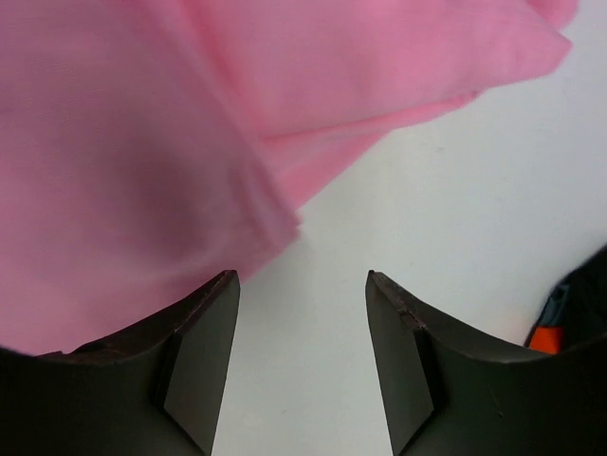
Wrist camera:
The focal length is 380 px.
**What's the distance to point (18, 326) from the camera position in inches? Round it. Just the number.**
6

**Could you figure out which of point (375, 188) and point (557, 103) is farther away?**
point (557, 103)

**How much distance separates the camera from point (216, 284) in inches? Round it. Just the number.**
5

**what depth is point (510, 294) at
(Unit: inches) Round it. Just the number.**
15

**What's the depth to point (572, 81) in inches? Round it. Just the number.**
11

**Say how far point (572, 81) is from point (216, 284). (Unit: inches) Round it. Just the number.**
12

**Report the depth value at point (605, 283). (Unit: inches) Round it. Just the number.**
17

